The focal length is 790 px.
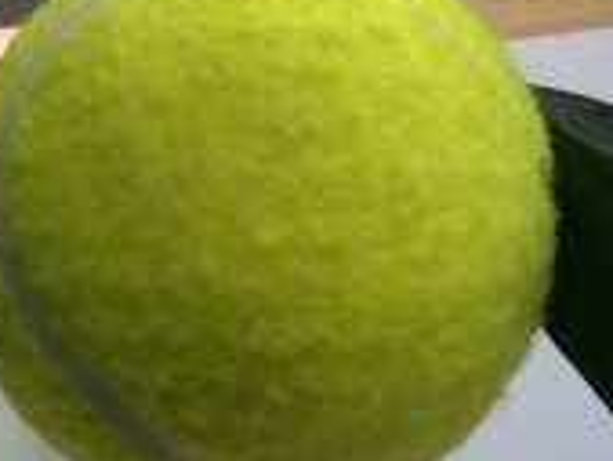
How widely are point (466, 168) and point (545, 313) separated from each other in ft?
0.11

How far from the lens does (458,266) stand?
0.08 metres

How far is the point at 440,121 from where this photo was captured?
8.3 centimetres

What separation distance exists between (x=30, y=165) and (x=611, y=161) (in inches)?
2.54

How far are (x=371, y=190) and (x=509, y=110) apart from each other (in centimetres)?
2.3

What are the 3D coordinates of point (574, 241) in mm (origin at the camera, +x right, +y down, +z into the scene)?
(32, 1, 101)

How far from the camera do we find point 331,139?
7.8 centimetres

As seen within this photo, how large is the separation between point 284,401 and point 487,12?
60.5 centimetres

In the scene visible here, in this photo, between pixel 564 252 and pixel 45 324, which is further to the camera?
pixel 564 252

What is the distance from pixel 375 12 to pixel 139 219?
0.106 ft

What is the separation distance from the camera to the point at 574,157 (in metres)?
0.10

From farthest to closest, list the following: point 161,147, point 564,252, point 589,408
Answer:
1. point 589,408
2. point 564,252
3. point 161,147

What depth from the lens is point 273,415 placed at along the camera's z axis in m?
0.08

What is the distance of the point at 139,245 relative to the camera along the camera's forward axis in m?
0.08

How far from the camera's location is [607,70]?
1.874 ft

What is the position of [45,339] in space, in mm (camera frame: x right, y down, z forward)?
(-28, 12, 81)

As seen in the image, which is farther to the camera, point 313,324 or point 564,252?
point 564,252

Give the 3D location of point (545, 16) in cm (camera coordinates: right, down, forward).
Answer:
(18.9, -17.2, 66.0)

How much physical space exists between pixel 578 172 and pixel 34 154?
0.210 ft

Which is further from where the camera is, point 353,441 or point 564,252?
point 564,252

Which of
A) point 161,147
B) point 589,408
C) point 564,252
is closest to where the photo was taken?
point 161,147

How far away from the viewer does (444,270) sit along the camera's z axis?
0.08 meters

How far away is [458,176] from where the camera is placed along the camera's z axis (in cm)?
8.3
